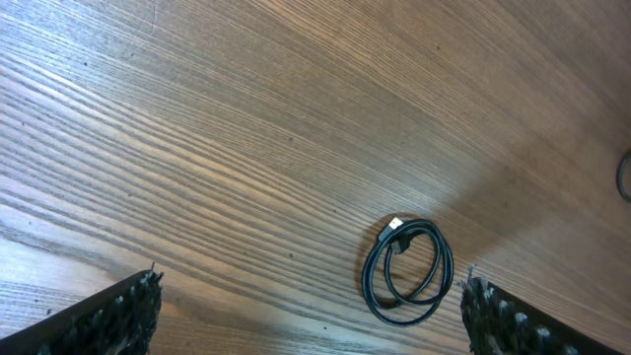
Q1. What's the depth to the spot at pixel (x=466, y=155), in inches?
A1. That's 14.4 inches.

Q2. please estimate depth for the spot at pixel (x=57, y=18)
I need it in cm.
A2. Its depth is about 22.2 centimetres.

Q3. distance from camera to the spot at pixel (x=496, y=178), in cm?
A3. Somewhere near 38.7 centimetres.

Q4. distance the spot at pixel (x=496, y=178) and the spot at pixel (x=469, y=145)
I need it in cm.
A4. Estimated: 6.1 centimetres.

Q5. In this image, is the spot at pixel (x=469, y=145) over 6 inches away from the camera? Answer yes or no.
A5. Yes.

